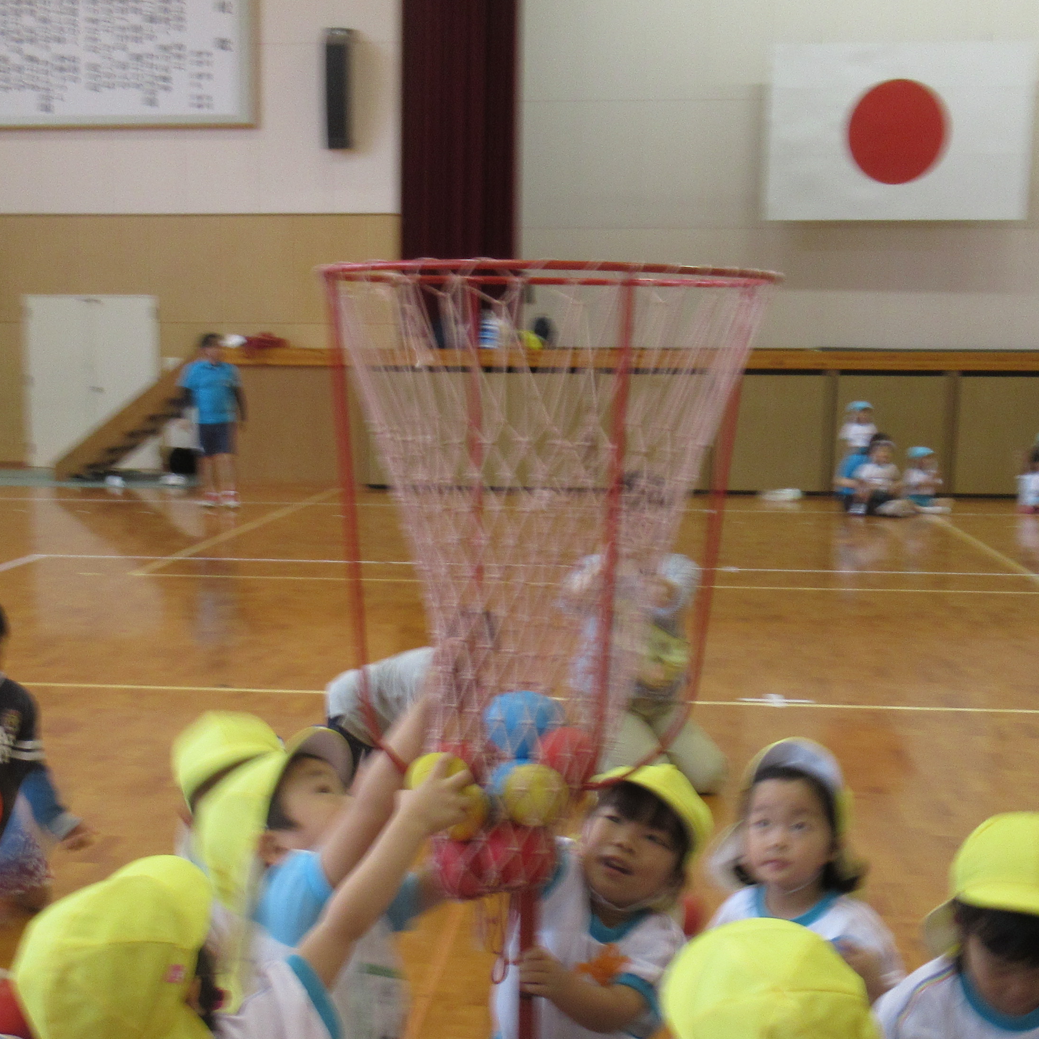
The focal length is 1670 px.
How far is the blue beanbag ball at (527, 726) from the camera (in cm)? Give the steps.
Edges: (483, 721), (564, 721)
Real size ~ 11.2 cm
Size in pixels = 564 - 483 = 81 px
Depth = focal length * real size / size in pixels = 1670 * 11.2 / 81 = 230.9 cm
